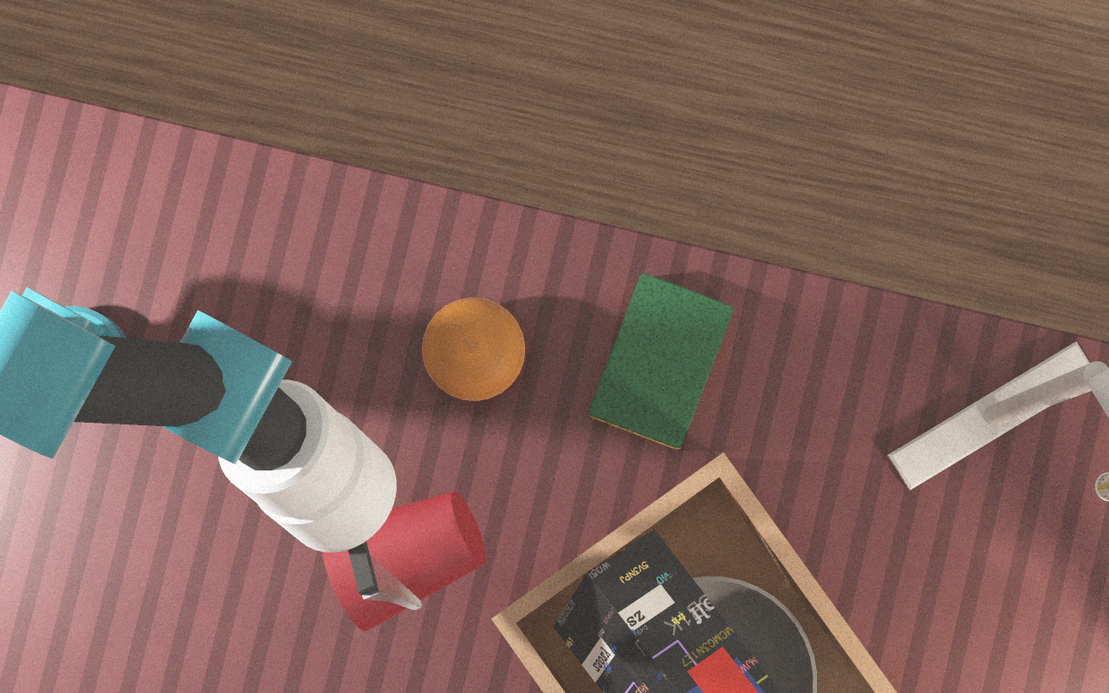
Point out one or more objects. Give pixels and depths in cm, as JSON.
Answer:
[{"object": "cup", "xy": [412, 554], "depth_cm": 162.5}]

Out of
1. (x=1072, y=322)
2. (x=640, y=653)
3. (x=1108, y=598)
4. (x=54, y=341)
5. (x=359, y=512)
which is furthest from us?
(x=1072, y=322)

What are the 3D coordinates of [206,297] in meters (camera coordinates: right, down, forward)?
(-0.257, -0.036, 1.854)

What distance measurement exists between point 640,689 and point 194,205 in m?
0.498

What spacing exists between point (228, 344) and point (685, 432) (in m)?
0.503

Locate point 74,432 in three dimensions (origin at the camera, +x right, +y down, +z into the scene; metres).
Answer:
(-0.353, 0.063, 1.848)

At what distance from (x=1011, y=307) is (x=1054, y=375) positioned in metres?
0.746

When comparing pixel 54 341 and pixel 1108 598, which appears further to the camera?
pixel 1108 598

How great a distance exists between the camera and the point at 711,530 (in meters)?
1.828

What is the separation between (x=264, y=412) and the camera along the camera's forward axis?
1.429 meters

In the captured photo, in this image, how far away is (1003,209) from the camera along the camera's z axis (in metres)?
2.568

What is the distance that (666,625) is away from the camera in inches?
65.44

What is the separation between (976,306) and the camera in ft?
8.400

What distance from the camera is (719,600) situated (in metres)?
1.803

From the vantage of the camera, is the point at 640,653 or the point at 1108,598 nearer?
the point at 640,653

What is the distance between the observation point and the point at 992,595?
182.2 cm

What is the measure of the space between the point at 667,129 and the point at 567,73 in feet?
0.388

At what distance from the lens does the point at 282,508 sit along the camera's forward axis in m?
1.490
